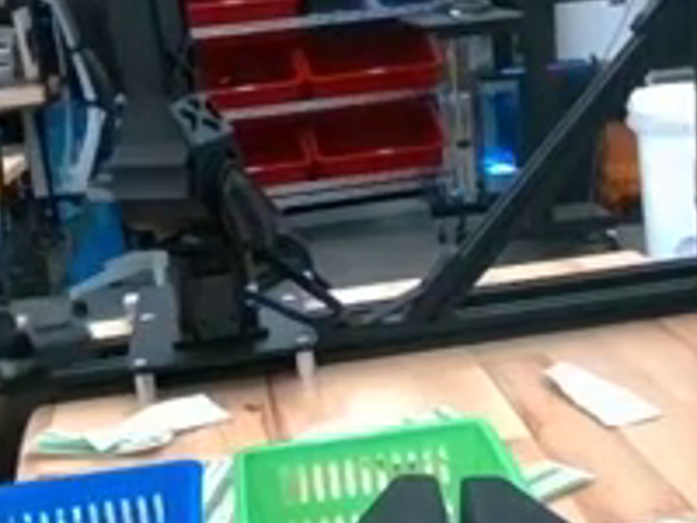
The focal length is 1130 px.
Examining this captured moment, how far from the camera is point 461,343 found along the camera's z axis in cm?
76.7

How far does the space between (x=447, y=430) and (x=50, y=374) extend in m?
0.199

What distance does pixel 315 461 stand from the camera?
48.7 centimetres

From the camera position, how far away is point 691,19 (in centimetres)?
75.8

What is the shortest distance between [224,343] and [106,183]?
13.2 centimetres

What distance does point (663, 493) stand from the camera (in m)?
0.532

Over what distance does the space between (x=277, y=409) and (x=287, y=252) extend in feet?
0.410

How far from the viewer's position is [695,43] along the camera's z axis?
2.489 ft

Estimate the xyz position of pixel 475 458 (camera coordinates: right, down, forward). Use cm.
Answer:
(5.4, 8.4, 47.5)

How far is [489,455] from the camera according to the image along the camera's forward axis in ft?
1.538

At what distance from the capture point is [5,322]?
482mm

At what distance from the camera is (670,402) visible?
63.9 cm

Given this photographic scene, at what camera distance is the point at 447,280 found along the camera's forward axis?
78.2 centimetres

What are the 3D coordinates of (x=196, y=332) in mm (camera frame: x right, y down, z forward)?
(-100, 48, 749)

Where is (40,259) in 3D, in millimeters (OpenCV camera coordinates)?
(-680, -1, 2498)
